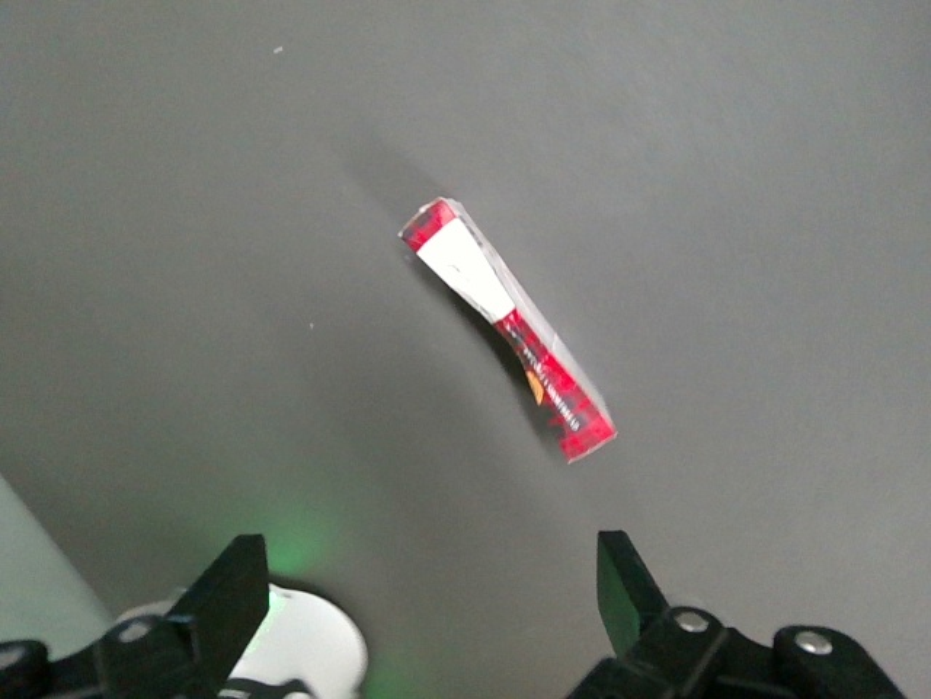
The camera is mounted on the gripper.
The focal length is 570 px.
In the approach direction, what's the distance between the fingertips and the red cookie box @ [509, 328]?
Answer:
That'd be 9.4 in.
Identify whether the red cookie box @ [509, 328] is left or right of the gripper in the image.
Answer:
Should be right.
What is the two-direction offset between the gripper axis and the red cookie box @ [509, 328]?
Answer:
The gripper should go 1.6 in to the right and 1.3 in up.
